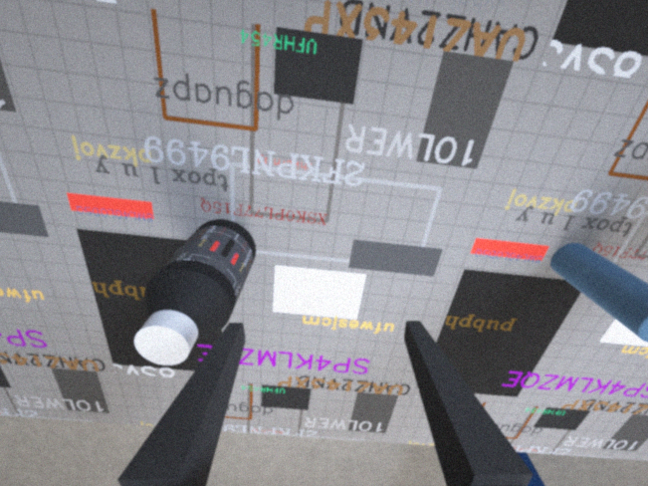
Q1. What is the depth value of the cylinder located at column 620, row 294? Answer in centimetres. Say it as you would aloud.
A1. twenty-one centimetres

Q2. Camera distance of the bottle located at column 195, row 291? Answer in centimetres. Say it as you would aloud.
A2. eighteen centimetres

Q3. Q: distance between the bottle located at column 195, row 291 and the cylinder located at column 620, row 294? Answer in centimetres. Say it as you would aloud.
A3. thirty centimetres

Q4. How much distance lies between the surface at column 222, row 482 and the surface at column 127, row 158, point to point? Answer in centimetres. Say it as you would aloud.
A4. two hundred fifty-four centimetres

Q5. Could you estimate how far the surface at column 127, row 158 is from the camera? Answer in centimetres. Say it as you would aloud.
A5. twenty-three centimetres

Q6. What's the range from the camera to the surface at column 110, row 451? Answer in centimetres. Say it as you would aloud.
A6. one hundred ninety centimetres

